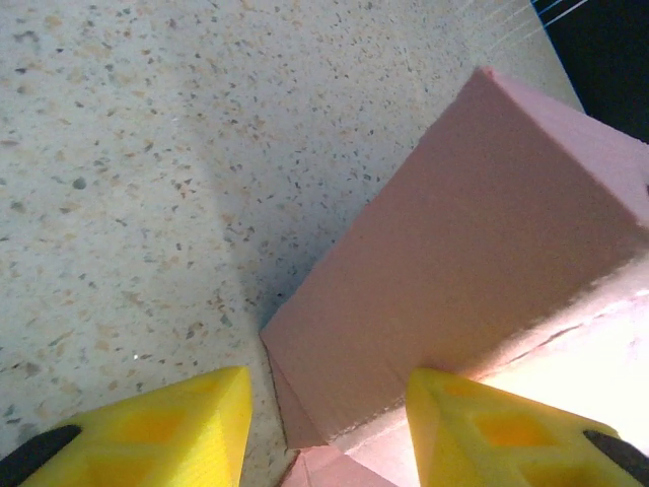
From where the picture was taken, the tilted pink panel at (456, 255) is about 78 millimetres away.
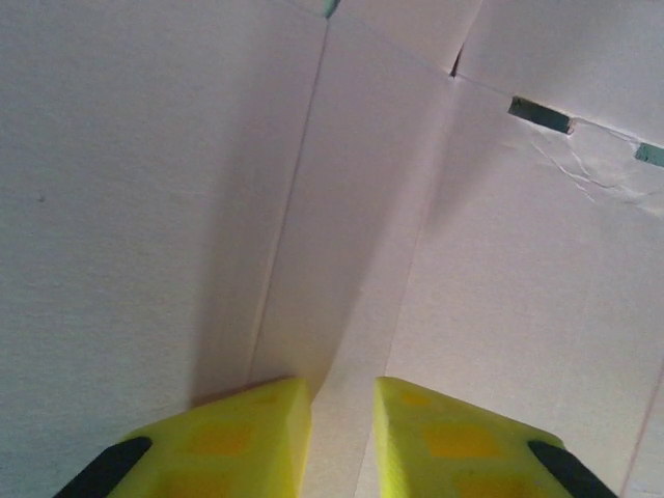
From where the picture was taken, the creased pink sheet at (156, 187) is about 68 millimetres away.
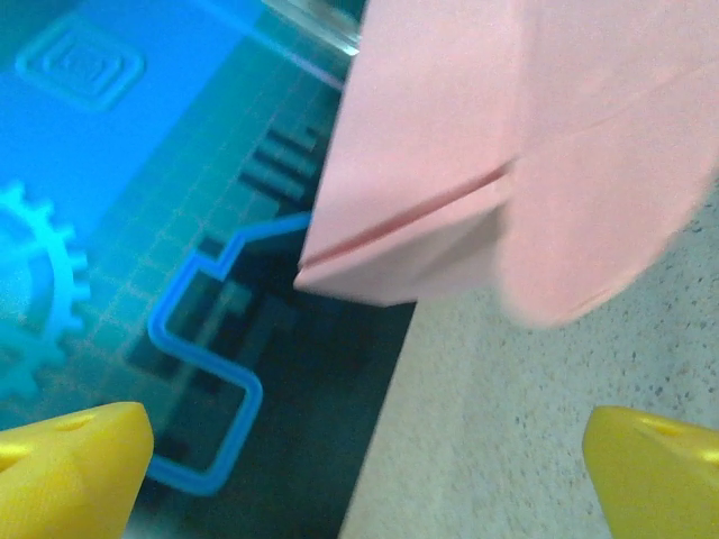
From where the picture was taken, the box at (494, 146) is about 89 millimetres away.
